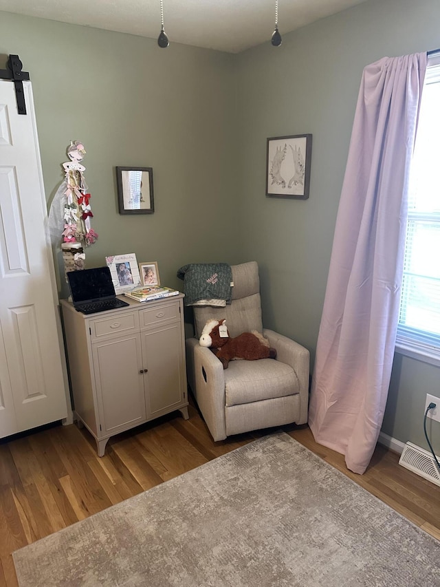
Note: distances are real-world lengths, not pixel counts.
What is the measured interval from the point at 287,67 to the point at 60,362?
2433mm

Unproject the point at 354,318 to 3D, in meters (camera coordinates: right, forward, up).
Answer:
(0.76, 2.36, -0.14)

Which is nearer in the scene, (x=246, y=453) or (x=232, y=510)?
(x=232, y=510)

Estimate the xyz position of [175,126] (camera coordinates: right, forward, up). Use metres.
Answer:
(-0.31, 2.96, 1.18)

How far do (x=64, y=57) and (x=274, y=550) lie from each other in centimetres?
284

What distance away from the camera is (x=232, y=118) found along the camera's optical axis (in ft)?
10.6

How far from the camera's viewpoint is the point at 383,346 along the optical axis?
224 cm

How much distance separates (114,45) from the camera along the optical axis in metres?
2.60

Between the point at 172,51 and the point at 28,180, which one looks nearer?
the point at 28,180

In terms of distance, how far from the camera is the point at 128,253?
2.90 m

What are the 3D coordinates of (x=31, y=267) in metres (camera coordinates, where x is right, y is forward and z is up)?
(-1.13, 2.50, 0.16)

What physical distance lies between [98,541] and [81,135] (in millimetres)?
2238

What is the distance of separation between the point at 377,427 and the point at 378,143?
1508 mm

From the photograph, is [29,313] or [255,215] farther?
[255,215]

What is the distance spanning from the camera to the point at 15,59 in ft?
7.34

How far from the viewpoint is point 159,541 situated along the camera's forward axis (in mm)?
1915

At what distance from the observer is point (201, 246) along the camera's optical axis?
3.27 meters

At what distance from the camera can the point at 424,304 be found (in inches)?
90.4

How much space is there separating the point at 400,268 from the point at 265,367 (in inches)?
39.5

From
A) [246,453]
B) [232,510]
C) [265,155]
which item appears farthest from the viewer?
[265,155]

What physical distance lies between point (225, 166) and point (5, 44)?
1607 mm

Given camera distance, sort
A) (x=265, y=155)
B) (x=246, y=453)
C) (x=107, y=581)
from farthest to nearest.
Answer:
(x=265, y=155)
(x=246, y=453)
(x=107, y=581)

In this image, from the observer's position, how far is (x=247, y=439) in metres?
2.65
